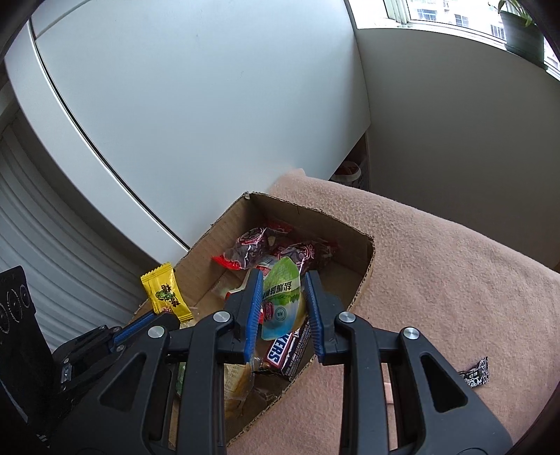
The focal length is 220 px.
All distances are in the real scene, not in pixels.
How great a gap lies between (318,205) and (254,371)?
0.689ft

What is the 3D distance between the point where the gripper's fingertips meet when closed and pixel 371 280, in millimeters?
115

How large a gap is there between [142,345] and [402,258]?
22.7 centimetres

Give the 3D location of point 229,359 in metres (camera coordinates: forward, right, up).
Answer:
(0.068, -0.019, -0.052)

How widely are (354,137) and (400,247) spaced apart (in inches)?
16.66

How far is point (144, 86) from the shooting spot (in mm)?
159

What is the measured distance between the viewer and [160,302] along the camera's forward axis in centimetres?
12.7

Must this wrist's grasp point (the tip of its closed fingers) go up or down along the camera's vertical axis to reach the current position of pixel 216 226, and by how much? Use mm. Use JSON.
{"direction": "up", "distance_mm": 30}

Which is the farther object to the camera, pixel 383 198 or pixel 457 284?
pixel 383 198

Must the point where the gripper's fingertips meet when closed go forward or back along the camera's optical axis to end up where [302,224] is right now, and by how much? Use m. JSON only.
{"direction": "forward", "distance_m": 0.096}

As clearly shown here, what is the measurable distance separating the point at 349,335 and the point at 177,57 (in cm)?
28.5

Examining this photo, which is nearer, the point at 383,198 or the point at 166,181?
the point at 166,181

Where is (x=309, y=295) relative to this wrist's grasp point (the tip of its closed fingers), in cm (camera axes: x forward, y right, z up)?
(-3.2, 1.2, 0.1)

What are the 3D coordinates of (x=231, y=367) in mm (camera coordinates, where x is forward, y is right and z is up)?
(143, -41, -120)

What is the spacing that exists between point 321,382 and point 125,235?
0.247 m

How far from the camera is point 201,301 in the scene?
243 millimetres

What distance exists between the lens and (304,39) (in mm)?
287

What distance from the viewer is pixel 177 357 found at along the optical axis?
64 millimetres

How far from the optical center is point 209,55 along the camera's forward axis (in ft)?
0.642

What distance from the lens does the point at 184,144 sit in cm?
22.3

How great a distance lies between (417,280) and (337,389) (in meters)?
0.128

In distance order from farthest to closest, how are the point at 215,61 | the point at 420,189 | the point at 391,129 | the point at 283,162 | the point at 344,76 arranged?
the point at 420,189 → the point at 391,129 → the point at 344,76 → the point at 283,162 → the point at 215,61

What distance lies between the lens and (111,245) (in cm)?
28.6

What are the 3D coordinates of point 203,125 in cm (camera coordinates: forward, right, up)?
(23.3, -9.4, 11.7)

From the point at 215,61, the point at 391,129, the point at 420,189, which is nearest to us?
the point at 215,61

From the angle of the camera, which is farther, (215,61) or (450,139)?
(450,139)

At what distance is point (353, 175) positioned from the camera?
2.094ft
